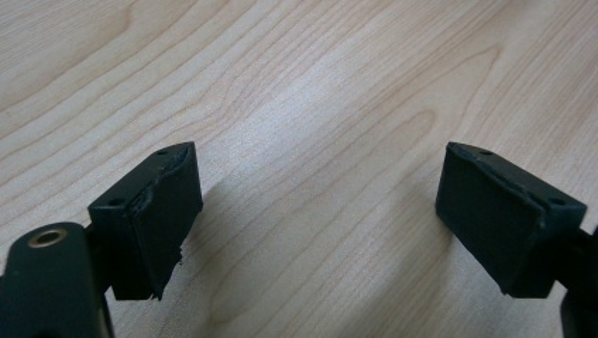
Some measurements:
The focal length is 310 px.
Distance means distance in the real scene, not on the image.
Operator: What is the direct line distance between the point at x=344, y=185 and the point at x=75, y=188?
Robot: Around 4 inches.
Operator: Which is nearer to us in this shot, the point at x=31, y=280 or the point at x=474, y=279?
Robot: The point at x=31, y=280.
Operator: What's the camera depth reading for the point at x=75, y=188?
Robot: Around 4 inches.
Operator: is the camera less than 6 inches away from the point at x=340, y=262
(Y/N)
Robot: Y.
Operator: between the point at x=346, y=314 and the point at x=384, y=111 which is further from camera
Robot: The point at x=384, y=111.
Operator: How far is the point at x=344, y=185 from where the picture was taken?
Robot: Around 4 inches.
